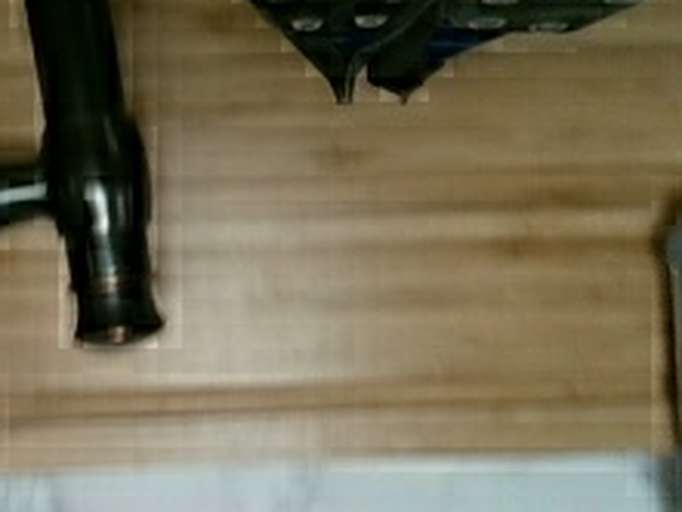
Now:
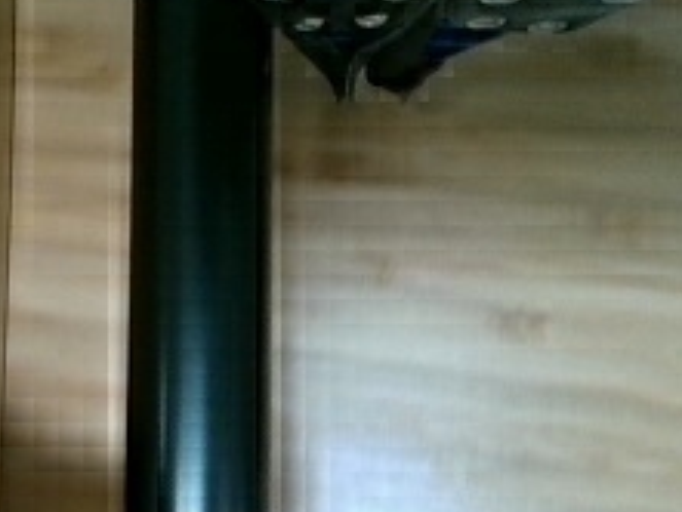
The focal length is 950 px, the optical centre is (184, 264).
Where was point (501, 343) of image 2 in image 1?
[213, 40]
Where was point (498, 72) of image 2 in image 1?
out of view
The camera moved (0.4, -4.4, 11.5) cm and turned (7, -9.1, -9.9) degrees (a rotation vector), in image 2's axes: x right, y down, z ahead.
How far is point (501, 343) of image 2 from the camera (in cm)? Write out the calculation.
Match in image 1: (213, 40)
Lens distortion: small
With the camera's turn undone = (213, 40) rotated by (-7, 9.1, 9.9) degrees = (392, 177)
Disparity in y = 177 - 343 = -166 px
Pixels from centre = 177 - 264 = -87 px
Depth = (focal length * move down - pixels from centre * move ahead) / disparity = (950 * (-4.4) - (-87) * 11.5) / (-166) = (-4180 - (-1000.5)) / (-166) = -3179.5 / (-166) = 19.2 cm
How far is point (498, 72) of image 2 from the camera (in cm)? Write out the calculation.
Match in image 1: out of view, so can't triangulate
Depth ≈ 19.7 cm
